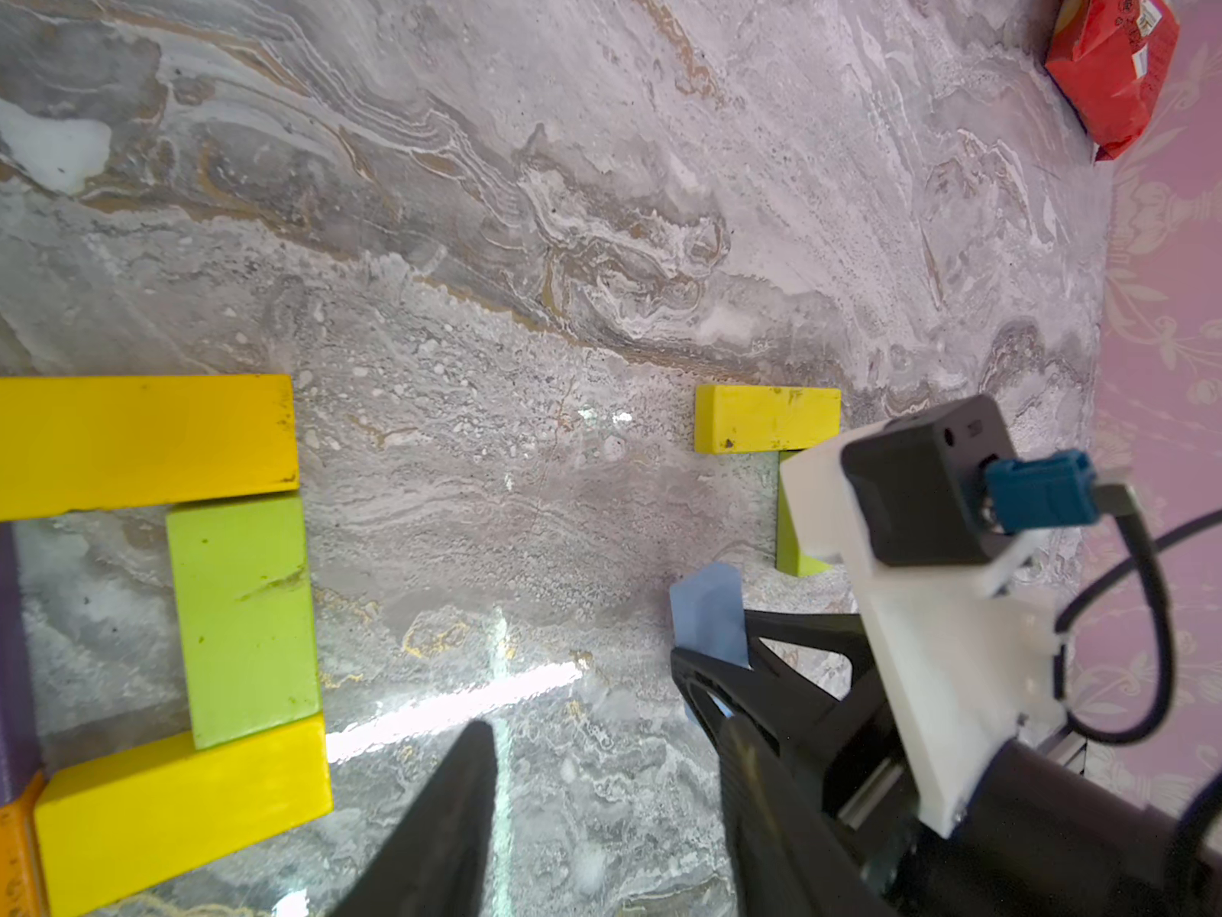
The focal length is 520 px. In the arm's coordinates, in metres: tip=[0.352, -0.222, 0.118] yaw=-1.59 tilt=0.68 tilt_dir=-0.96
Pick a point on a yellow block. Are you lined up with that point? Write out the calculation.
Yellow block: pixel (1, 450)
Spot straight below the gripper: (449, 581)
Offset right in the image ≈ -0.100 m
Offset up in the image ≈ 0.049 m
Image right, in the arm's axes = (cos(yaw), sin(yaw)) = (cos(-1.59), sin(-1.59)) = (-0.019, -1.000)
Image up, in the arm's axes = (-sin(yaw), cos(yaw)) = (1.000, -0.019)
Move = offset right · image right + offset up · image up = -0.100 · (-0.019, -1.000) + 0.049 · (1.000, -0.019) = (0.051, 0.099) m
Goal = tip + move = (0.352, -0.222) + (0.051, 0.099) = (0.403, -0.123) m
Length of the move = √(0.051² + 0.099²) = 0.111 m
Lined up (within 0.02 m)? 0.111 ≥ 0.02, so no
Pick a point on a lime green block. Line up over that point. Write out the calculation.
Lime green block: pixel (240, 562)
Spot straight below the gripper: (449, 581)
Offset right in the image ≈ -0.058 m
Offset up in the image ≈ 0.020 m
Image right, in the arm's axes = (cos(yaw), sin(yaw)) = (cos(-1.59), sin(-1.59)) = (-0.019, -1.000)
Image up, in the arm's axes = (-sin(yaw), cos(yaw)) = (1.000, -0.019)
Move = offset right · image right + offset up · image up = -0.058 · (-0.019, -1.000) + 0.020 · (1.000, -0.019) = (0.021, 0.058) m
Goal = tip + move = (0.352, -0.222) + (0.021, 0.058) = (0.373, -0.164) m
Length of the move = √(0.021² + 0.058²) = 0.062 m
Lined up before the move (within 0.02 m)? 0.062 ≥ 0.02, so no
